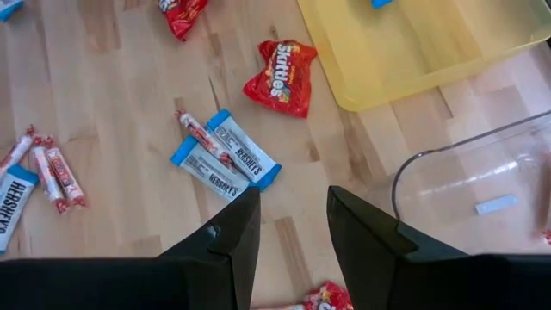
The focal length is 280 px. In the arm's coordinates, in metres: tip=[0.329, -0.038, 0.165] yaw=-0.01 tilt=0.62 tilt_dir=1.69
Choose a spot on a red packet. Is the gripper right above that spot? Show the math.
Red packet: pixel (278, 89)
Spot straight below the gripper: (301, 216)
Error right in the image ≈ -0.020 m
Error up in the image ≈ 0.127 m
Image right, in the arm's axes = (cos(yaw), sin(yaw)) = (cos(-0.01), sin(-0.01)) = (1.000, -0.010)
Image up, in the arm's axes = (-sin(yaw), cos(yaw)) = (0.010, 1.000)
Move = error right × image right + error up × image up = -0.020 × (1.000, -0.010) + 0.127 × (0.010, 1.000) = (-0.019, 0.127) m
Goal = tip + move = (0.329, -0.038) + (-0.019, 0.127) = (0.310, 0.089) m
Distance to move = √((-0.019)² + 0.127²) = 0.128 m
Lined up (within 0.02 m)? 0.128 ≥ 0.02, so no
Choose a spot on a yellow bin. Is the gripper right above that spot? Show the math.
Yellow bin: pixel (397, 50)
Spot straight below the gripper: (301, 216)
Error right in the image ≈ 0.108 m
Error up in the image ≈ 0.176 m
Image right, in the arm's axes = (cos(yaw), sin(yaw)) = (cos(-0.01), sin(-0.01)) = (1.000, -0.010)
Image up, in the arm's axes = (-sin(yaw), cos(yaw)) = (0.010, 1.000)
Move = error right × image right + error up × image up = 0.108 × (1.000, -0.010) + 0.176 × (0.010, 1.000) = (0.110, 0.175) m
Goal = tip + move = (0.329, -0.038) + (0.110, 0.175) = (0.439, 0.137) m
Distance to move = √(0.110² + 0.175²) = 0.207 m
Lined up (within 0.02 m)? 0.207 ≥ 0.02, so no
